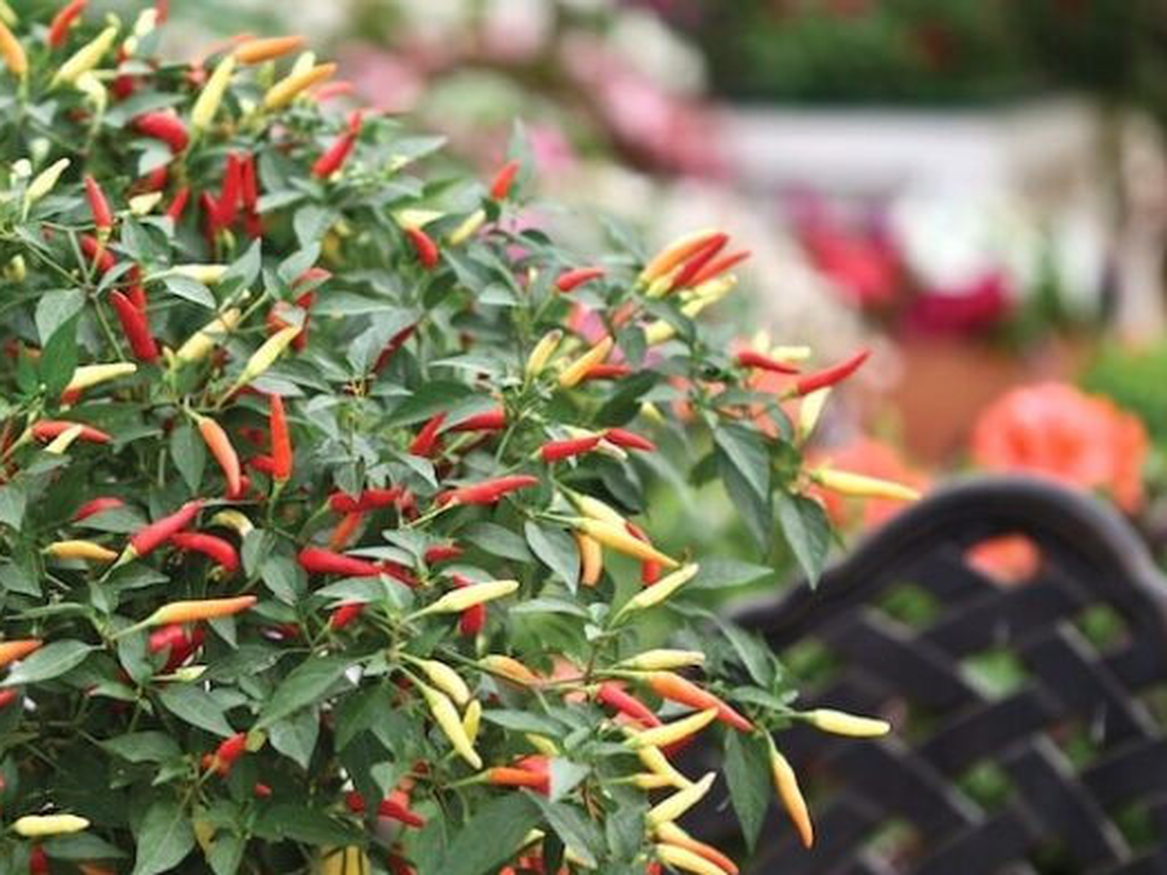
Query: Give me the range from the camera to the orange flower near (x=1065, y=440). (Unit: m) Number only.
Result: 2.9
Query: What does the orange flower near (x=1065, y=440) measure lengthwise (m)? Number only.
Result: 0.1
